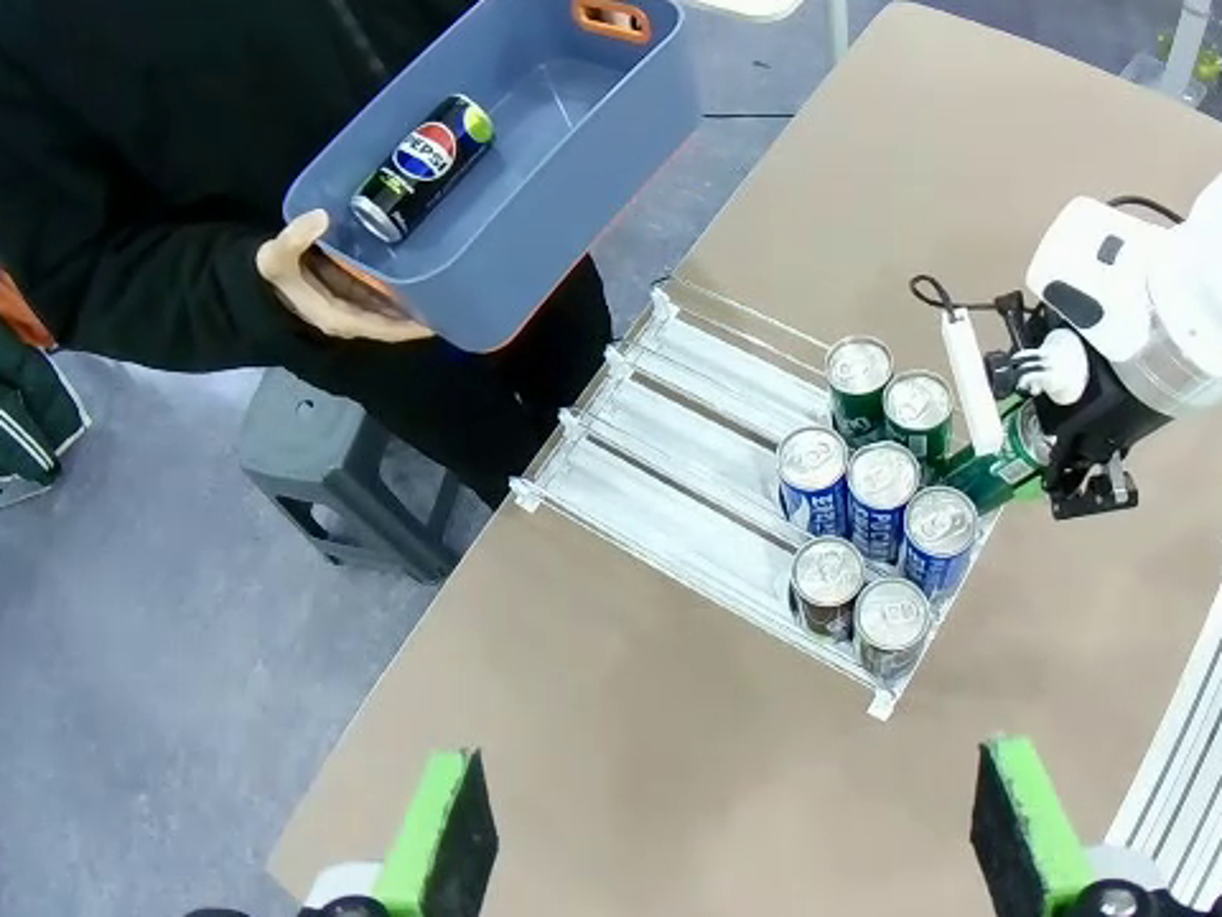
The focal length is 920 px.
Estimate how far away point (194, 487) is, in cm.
192.2
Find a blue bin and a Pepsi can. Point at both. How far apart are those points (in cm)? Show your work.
Blue bin: at (484, 258), depth ≈ 54.2 cm
Pepsi can: at (813, 457), depth ≈ 65.0 cm
Gap across the image ≈ 24.3 cm
Depth gap = 65.0 − 54.2 = 10.8 cm
Straight-line distance = √(gap across the image² + depth gap²) = √(24.3² + 10.8²) = 26.6 cm
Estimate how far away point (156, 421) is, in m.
2.019
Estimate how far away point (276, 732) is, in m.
1.667
